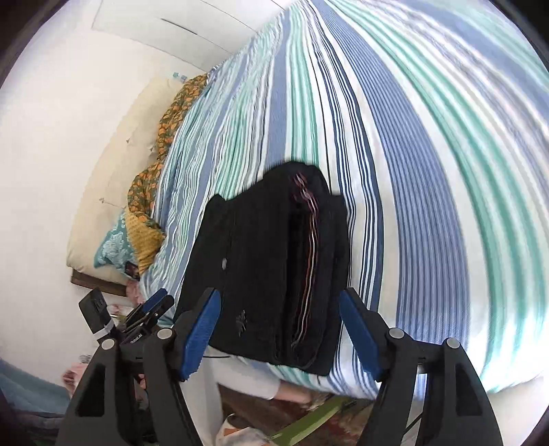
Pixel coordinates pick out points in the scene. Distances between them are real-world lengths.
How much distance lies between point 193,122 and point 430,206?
3.786 feet

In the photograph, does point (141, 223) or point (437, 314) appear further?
point (141, 223)

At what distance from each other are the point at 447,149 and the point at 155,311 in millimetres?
418

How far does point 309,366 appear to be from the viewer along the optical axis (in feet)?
0.52

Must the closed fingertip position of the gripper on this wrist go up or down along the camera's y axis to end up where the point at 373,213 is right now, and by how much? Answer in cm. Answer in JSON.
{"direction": "up", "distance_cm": 5.8}

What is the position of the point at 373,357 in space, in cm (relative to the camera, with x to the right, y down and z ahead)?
(3.7, 4.7, 6.5)

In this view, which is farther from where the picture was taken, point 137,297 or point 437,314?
point 137,297

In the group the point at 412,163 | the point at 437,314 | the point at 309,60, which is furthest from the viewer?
the point at 309,60

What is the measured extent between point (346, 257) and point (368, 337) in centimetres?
11.8

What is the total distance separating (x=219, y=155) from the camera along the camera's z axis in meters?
0.56

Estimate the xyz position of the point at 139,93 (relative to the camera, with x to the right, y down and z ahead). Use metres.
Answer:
(-1.141, -1.177, 1.153)

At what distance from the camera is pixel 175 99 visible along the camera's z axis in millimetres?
1140

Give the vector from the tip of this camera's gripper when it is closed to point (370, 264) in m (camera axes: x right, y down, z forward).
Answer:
(0.078, -0.012, 0.039)

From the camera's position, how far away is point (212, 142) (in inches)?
25.30

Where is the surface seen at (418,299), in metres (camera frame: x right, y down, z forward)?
(0.101, 0.046, 0.123)

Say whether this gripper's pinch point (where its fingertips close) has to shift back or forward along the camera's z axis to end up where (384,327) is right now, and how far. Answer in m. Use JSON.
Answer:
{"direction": "back", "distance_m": 0.053}

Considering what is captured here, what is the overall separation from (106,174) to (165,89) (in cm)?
90.0

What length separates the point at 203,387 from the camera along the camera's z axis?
1.198 feet

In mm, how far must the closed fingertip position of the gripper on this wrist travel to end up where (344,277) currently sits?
76

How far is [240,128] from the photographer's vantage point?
19.83 inches

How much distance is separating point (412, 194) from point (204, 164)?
0.63 meters

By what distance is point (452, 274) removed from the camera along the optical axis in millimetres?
109

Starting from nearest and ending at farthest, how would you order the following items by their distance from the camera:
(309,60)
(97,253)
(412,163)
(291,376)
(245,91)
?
(412,163) < (291,376) < (309,60) < (245,91) < (97,253)

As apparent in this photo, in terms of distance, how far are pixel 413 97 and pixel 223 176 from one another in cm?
43.6

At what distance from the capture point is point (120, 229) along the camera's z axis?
2.869 feet

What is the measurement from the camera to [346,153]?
0.24 m

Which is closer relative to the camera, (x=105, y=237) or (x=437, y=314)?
(x=437, y=314)
